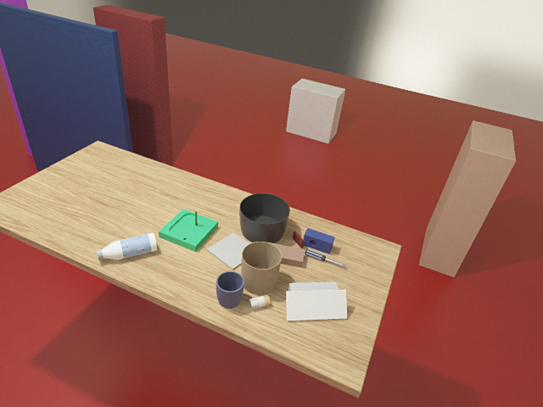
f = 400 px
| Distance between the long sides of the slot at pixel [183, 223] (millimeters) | 44 |
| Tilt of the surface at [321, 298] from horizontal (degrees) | 46 |
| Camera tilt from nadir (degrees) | 54 |
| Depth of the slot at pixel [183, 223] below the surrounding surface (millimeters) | 7 |
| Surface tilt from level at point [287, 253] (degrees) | 0 |
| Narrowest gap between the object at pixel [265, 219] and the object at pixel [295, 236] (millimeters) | 26 |
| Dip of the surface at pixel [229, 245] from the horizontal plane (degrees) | 0 |
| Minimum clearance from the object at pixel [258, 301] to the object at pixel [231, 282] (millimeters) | 19 |
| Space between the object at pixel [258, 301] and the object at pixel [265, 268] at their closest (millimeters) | 16 |
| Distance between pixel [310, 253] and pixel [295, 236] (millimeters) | 81 |
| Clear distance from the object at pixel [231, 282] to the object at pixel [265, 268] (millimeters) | 16 |
